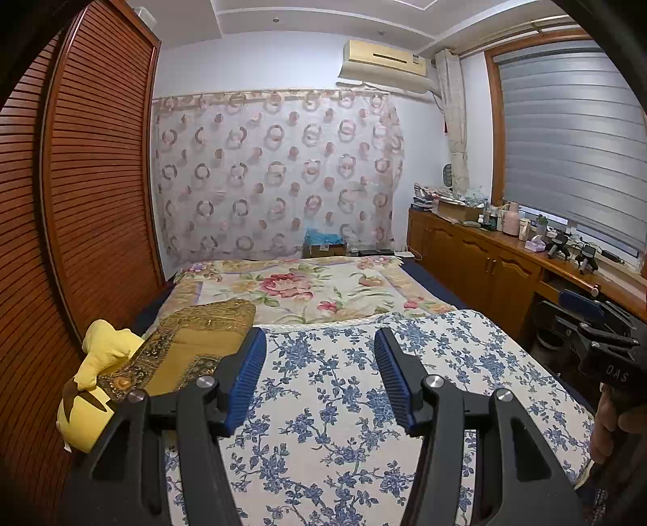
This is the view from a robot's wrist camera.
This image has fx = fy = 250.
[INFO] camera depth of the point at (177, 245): 2.0 metres
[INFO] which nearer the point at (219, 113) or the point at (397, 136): the point at (219, 113)
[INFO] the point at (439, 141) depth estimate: 2.1 metres
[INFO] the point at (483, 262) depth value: 1.4 metres
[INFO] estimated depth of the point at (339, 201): 2.2 metres
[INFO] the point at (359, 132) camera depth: 2.0 metres
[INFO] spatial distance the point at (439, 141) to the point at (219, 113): 2.1 metres
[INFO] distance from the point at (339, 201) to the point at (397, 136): 0.9 metres
